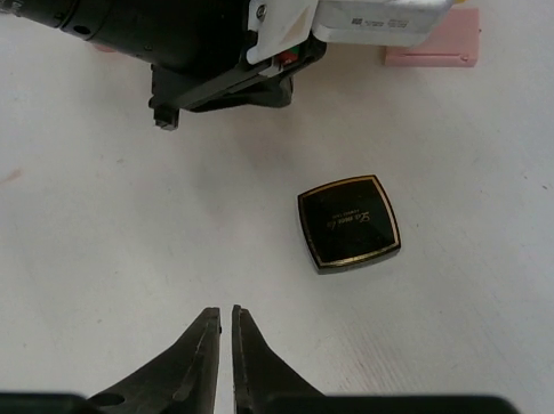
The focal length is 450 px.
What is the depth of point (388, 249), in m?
0.32
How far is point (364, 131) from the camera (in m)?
0.37
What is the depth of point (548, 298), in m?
0.31
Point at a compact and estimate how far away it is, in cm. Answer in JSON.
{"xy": [348, 224], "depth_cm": 32.7}
